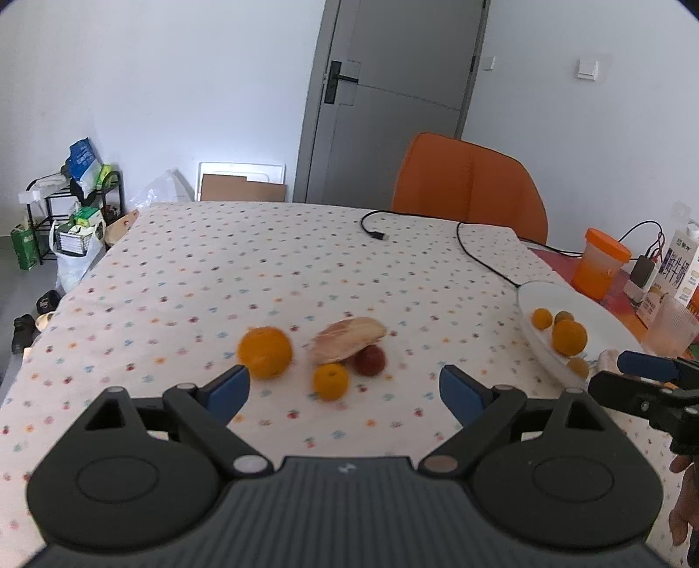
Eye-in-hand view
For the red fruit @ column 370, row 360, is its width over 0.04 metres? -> no
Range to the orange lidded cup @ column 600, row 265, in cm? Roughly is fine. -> About 44 centimetres from the camera.
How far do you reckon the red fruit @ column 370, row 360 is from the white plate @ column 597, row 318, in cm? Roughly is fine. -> 33 centimetres
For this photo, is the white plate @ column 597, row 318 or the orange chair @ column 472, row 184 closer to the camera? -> The white plate, it seems.
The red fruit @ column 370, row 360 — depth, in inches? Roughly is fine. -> Looks like 9 inches.
